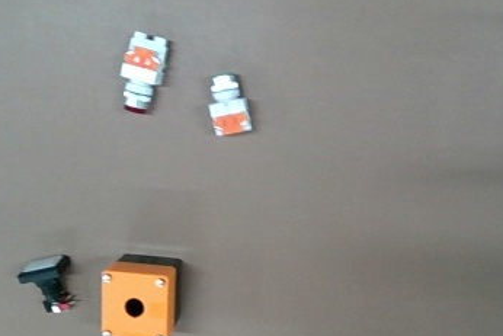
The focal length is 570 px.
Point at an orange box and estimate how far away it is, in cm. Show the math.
Position in the image: (137, 284)
Edge pixels: (103, 294), (176, 302)
Apparent size = √((176 - 103)² + (302 - 294)²) = 73 px
Actual size ≈ 7.8 cm
Depth = focal length × actual size / apparent size = 570 × 7.8 / 73 = 60.9 cm
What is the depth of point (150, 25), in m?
0.606
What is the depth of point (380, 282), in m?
0.636
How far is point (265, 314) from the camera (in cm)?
65.3
